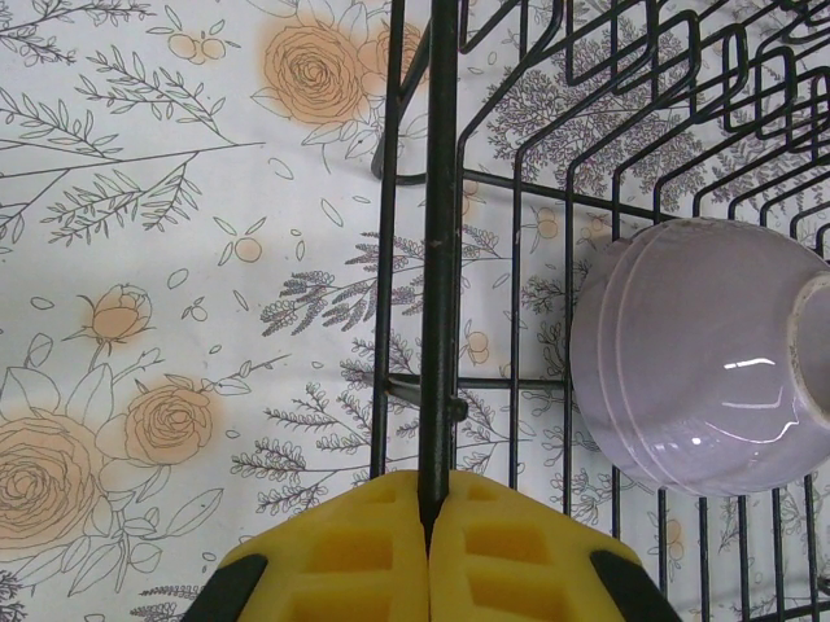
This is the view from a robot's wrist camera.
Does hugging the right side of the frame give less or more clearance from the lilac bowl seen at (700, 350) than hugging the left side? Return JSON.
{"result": "less"}
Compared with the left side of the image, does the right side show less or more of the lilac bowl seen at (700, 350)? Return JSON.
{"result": "more"}
